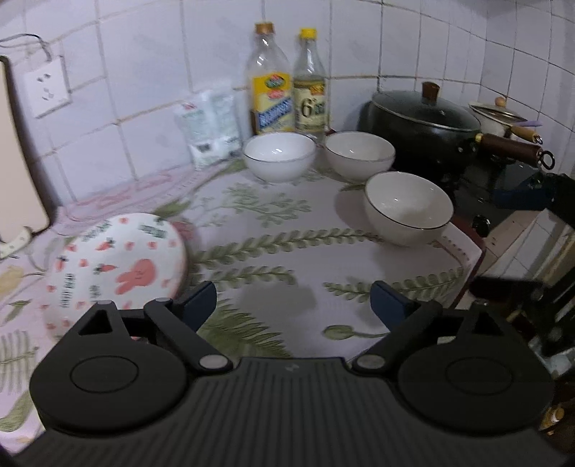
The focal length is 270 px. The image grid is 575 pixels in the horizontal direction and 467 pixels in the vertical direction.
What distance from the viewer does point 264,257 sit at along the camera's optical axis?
0.320m

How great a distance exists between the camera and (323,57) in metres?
0.505

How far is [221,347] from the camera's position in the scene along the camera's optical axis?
233 millimetres

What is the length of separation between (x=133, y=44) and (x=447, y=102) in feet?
2.056

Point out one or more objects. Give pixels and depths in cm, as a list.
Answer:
- patterned cloth (287, 230): 35.6 cm

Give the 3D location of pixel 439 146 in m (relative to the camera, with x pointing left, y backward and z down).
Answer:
(-0.268, -0.418, -0.137)

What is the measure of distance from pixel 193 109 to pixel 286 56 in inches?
8.44

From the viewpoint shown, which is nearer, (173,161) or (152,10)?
(152,10)

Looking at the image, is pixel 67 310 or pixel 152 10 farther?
pixel 152 10

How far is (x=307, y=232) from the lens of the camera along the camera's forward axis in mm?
352

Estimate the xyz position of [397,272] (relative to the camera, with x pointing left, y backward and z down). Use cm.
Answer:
(-12.5, -29.4, 5.7)

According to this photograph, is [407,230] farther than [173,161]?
No

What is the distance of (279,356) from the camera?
8.86 inches

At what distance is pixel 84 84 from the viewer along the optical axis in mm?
323

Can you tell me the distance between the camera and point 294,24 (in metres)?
0.433

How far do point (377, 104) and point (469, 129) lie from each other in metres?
0.188

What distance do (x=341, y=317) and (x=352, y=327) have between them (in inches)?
0.63

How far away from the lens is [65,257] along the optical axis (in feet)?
0.855
